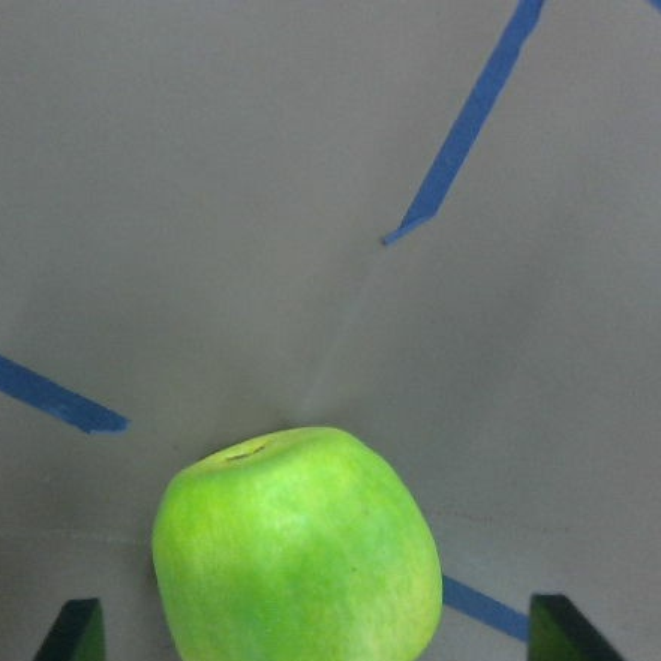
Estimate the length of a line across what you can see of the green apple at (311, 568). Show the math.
Real size ≈ 7.7 cm
Endpoints: (166, 621), (428, 527)
Size in the image = √((428 − 166)² + (621 − 527)²) = 278 px
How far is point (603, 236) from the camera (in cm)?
26.4
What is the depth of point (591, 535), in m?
0.271
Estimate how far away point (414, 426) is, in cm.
25.1
